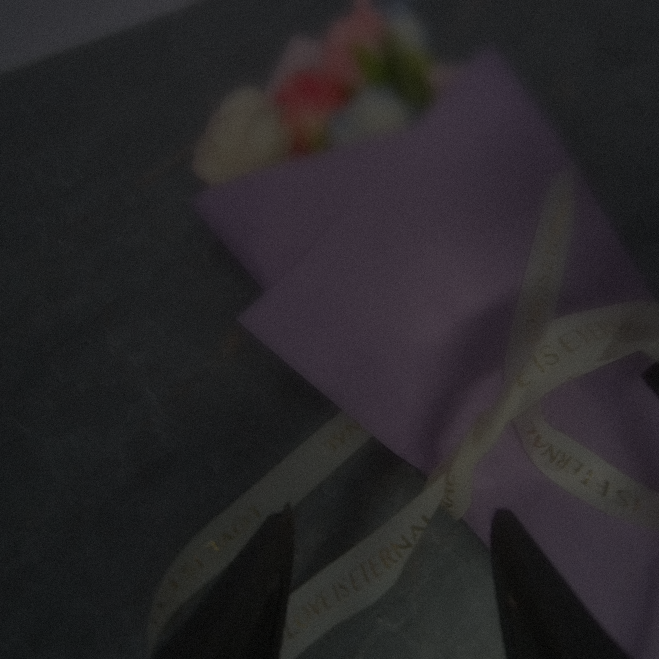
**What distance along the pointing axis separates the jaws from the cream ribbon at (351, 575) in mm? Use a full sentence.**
The gripper's remaining advance to be level with the cream ribbon at (351, 575) is 74 millimetres.

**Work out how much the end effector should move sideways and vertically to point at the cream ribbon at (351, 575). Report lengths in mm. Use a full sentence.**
The horizontal and vertical correction to target the cream ribbon at (351, 575) is 18 millimetres left and 137 millimetres down.

